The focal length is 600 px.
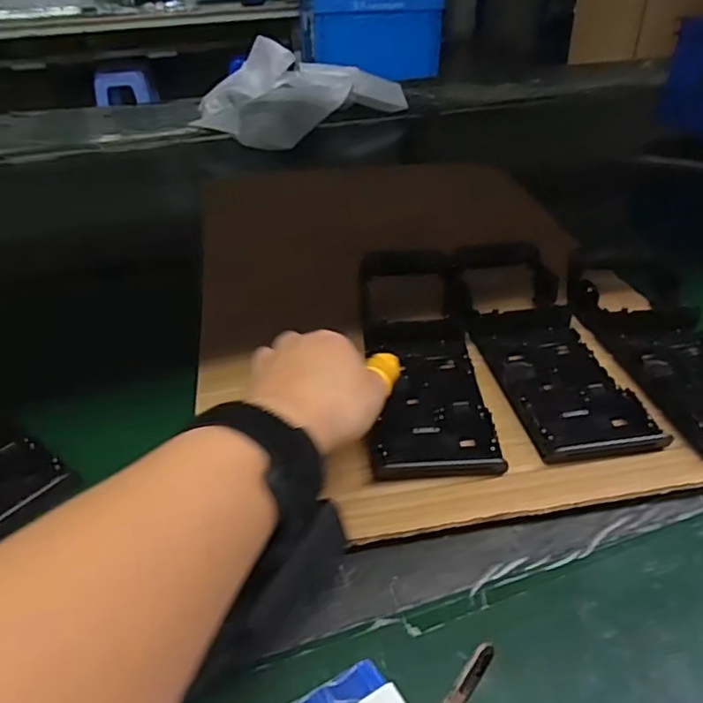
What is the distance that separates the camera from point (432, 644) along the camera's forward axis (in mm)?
274

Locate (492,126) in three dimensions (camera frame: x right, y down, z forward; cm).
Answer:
(25.4, -40.6, 108.0)

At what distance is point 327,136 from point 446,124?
0.220 metres

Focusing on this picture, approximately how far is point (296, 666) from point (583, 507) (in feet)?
0.552

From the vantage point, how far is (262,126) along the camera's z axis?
0.942 metres

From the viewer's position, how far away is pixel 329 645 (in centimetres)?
27.6

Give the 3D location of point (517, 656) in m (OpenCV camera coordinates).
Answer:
(0.074, 0.136, 0.266)

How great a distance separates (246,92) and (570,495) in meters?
0.880

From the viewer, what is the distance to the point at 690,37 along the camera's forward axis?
2.983ft

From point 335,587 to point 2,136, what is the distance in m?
1.168

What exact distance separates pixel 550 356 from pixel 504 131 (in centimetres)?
76.9

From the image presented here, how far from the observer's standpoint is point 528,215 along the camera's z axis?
0.691 meters

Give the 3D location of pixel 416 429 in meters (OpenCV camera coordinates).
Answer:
(0.040, 0.048, 0.371)

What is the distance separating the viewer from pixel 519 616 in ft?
0.915

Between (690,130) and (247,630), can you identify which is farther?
(690,130)

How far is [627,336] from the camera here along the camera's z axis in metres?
0.445

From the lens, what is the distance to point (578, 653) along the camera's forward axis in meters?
0.266

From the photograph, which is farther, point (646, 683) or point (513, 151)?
point (513, 151)

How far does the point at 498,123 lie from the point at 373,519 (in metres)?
0.940

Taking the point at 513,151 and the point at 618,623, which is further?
the point at 513,151

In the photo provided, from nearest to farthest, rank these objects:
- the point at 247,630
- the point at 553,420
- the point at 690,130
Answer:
the point at 247,630 → the point at 553,420 → the point at 690,130

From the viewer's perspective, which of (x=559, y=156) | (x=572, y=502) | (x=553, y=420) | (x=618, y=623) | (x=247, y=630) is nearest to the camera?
(x=247, y=630)

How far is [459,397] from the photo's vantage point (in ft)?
1.299
